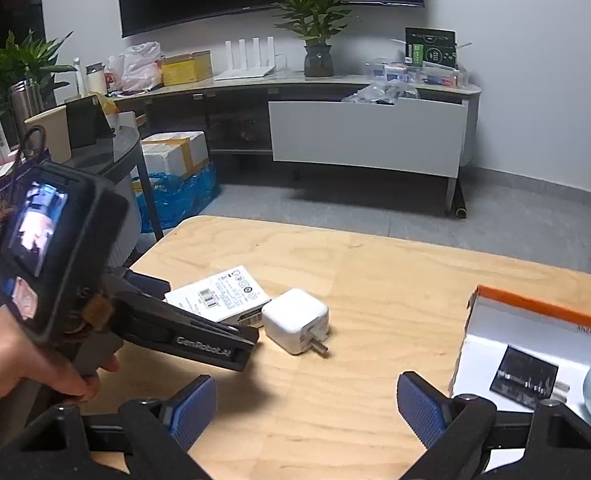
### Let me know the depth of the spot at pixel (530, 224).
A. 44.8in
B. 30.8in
A

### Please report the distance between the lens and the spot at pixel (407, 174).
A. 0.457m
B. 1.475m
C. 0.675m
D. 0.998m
B

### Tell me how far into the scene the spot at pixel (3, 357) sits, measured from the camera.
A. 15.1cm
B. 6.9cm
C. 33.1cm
A

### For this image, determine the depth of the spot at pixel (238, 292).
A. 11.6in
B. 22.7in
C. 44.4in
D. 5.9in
A

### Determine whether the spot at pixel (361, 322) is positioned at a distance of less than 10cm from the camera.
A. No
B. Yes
A

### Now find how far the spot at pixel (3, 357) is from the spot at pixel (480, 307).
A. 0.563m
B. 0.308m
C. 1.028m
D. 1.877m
B

